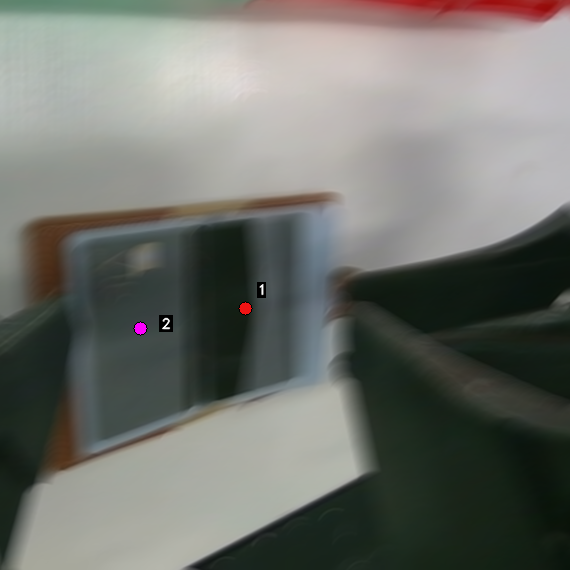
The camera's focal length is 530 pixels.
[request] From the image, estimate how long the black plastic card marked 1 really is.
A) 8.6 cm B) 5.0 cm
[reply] A) 8.6 cm
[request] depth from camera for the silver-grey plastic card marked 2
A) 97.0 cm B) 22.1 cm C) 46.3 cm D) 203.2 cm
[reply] B) 22.1 cm
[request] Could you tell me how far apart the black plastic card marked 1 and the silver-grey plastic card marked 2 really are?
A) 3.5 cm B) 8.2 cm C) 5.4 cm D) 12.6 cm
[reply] C) 5.4 cm
